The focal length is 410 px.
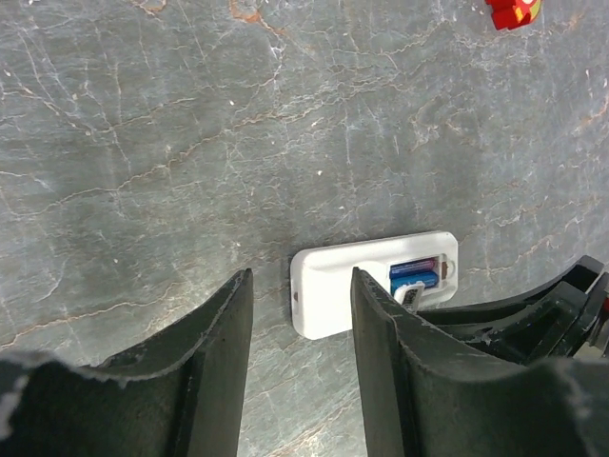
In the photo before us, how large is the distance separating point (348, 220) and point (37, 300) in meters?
0.163

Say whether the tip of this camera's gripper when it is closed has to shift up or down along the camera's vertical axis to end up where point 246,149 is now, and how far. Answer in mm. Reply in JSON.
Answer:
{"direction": "up", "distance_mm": 59}

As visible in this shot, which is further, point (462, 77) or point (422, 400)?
point (462, 77)

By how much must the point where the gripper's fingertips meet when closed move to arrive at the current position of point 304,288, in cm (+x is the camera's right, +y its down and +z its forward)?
(0.1, 1.2, 6.4)

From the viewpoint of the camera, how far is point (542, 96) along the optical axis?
0.372m

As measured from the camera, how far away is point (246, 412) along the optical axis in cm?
21.9

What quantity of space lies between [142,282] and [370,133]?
0.518 feet

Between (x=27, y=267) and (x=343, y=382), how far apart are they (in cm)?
18.3

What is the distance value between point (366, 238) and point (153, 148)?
13.8cm

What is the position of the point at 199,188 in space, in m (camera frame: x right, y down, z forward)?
(-0.050, -0.019, 0.196)

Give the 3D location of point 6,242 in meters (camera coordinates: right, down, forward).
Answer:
(-0.113, 0.005, 0.155)

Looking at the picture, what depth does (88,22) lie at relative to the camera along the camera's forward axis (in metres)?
0.165

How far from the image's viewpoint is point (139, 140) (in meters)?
0.179

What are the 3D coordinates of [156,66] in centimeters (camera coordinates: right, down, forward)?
(-6.5, -7.2, 18.1)

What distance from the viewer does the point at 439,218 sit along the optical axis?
0.979 feet

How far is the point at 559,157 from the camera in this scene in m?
0.399

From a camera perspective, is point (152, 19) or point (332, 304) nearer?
point (152, 19)

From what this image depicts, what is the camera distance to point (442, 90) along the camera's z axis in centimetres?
29.1

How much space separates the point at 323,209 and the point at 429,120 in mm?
111

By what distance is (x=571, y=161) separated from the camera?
0.414m

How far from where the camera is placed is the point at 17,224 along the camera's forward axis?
0.157m

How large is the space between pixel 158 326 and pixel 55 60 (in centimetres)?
11.9

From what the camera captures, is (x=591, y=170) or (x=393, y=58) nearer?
(x=393, y=58)

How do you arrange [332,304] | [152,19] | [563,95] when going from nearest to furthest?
1. [152,19]
2. [332,304]
3. [563,95]

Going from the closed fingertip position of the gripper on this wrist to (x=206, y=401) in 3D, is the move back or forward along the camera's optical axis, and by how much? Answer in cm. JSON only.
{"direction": "back", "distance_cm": 7.3}

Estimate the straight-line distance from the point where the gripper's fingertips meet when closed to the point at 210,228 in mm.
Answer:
71

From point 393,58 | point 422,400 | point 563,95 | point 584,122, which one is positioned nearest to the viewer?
point 422,400
